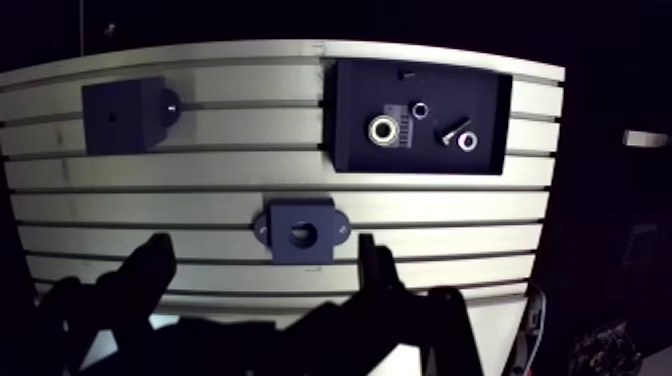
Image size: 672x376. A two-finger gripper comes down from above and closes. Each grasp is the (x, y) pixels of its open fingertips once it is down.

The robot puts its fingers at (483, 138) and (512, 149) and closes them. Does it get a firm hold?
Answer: Yes

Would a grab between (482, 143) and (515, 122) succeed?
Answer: Yes

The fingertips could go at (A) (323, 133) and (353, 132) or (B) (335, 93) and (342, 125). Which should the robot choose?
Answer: A

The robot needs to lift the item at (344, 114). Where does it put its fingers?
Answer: [[322, 115], [355, 114]]

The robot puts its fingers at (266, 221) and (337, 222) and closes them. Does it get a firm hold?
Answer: Yes

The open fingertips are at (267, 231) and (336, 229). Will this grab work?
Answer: Yes

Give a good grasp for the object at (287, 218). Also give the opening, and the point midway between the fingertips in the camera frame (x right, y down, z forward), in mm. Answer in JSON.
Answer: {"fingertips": [[265, 227], [338, 227]], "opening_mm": 90, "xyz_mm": [-37, 36, 469]}

